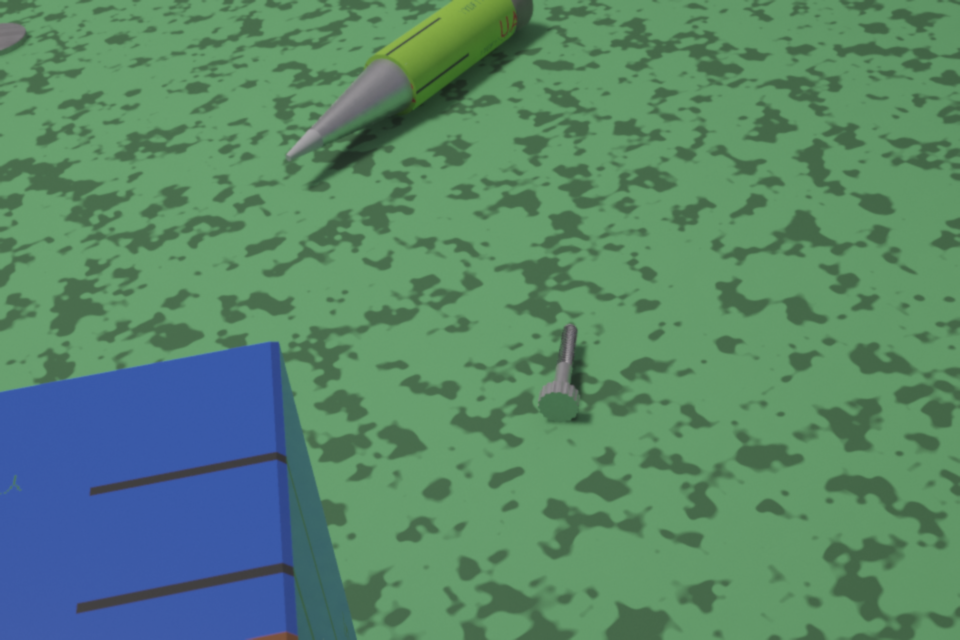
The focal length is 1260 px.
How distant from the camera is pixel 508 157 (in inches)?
11.64

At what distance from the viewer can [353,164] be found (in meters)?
0.30

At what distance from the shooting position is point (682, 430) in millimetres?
217

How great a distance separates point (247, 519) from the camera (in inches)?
4.44

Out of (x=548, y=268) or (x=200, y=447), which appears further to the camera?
(x=548, y=268)

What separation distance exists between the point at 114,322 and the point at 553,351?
0.303 ft

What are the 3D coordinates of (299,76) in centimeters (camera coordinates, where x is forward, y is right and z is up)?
(34.1, -4.9, 6.6)

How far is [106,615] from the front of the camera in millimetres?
106

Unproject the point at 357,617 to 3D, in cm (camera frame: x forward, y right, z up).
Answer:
(19.2, -1.9, -4.5)

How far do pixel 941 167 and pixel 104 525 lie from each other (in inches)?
8.42

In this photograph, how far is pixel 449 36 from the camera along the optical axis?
31.8 cm

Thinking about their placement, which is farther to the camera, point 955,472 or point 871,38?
point 871,38

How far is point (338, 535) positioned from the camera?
20.6 centimetres

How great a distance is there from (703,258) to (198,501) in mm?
160

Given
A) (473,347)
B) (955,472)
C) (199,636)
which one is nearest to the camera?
(199,636)

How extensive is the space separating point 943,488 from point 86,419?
136mm

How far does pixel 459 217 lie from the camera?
278mm
